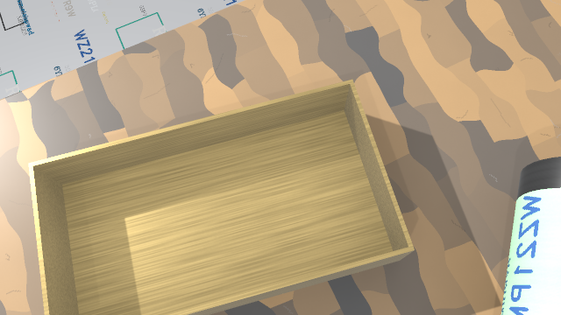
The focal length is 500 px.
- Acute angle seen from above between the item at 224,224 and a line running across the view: 15 degrees
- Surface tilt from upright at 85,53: 90 degrees
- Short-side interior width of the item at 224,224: 0.086 metres
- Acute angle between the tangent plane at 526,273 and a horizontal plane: 70 degrees
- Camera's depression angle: 71 degrees
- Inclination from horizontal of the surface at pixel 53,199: 90 degrees
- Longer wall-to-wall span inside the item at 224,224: 0.161 metres
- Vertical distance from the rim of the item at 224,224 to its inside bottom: 0.032 metres
